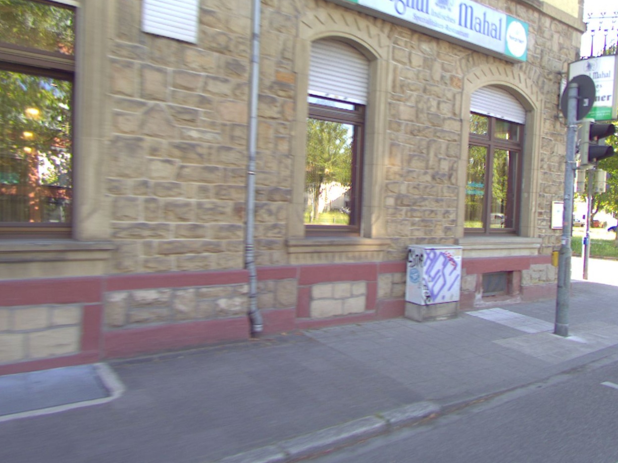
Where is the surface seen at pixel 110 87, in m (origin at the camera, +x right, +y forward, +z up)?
(-1.85, 4.54, 1.29)

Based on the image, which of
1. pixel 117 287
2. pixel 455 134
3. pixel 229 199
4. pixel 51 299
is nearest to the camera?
pixel 51 299

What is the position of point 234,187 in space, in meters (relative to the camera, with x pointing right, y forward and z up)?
(-0.80, 5.30, 0.46)

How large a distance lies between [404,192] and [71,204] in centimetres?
430

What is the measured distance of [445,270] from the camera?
274 inches

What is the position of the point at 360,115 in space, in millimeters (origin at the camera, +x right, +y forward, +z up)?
(706, 6675, 1518)

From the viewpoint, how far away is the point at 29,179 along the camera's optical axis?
4742mm

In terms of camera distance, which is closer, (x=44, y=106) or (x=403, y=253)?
(x=44, y=106)

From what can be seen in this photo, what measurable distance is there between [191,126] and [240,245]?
1.33 meters

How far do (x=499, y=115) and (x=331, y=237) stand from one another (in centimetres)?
463

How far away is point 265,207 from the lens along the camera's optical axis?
5.70 meters

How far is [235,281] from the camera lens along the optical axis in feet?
17.6

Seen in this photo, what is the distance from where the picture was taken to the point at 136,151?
4.66 metres

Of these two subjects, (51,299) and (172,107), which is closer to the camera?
(51,299)

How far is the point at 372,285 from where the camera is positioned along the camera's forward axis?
6671 millimetres

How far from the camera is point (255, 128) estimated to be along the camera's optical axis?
5484 mm

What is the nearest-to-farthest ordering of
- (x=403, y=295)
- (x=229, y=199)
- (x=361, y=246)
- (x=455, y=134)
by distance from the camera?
(x=229, y=199) < (x=361, y=246) < (x=403, y=295) < (x=455, y=134)

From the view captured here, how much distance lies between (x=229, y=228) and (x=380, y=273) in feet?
7.93

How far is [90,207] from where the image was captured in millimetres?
4524

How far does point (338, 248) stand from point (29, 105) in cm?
373

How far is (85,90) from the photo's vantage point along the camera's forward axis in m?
4.45

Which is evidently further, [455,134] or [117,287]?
[455,134]

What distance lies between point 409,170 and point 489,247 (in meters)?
2.18
